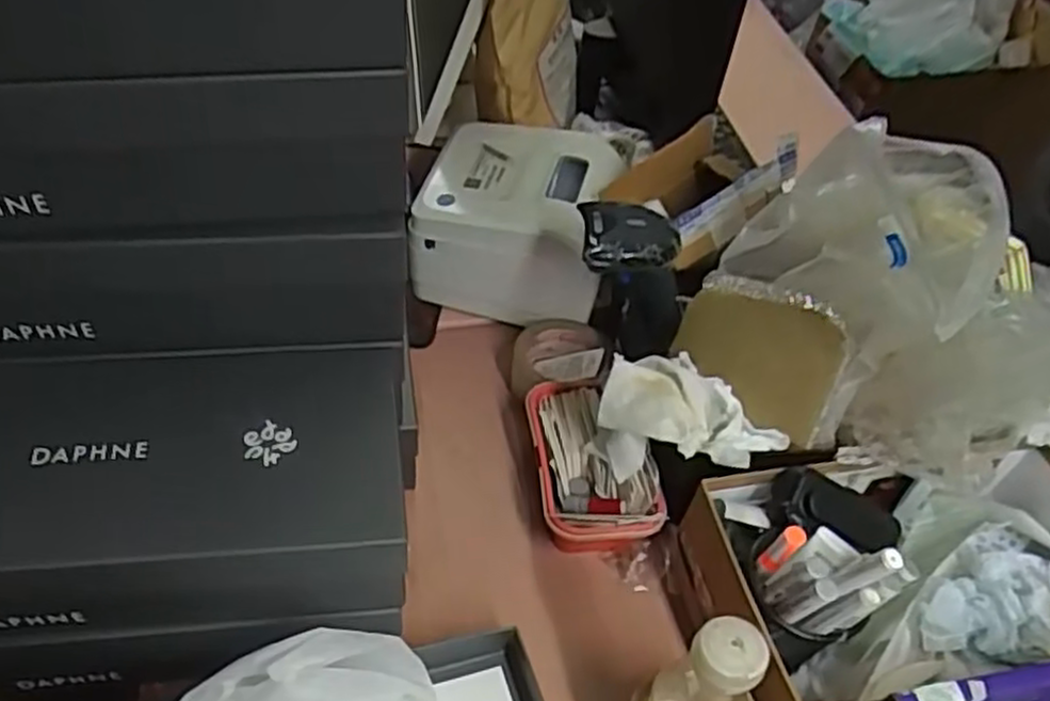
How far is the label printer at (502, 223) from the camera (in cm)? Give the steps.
Opposite edges: (425, 178), (617, 177)
Physical size ~ 20.1 cm
Size in the image = sqrt((617 - 425)**2 + (178 - 177)**2) = 192 px
Focal length ~ 800 px
Distance from the camera = focal length * physical size / size in the image = 800 * 20.1 / 192 = 83.8 cm
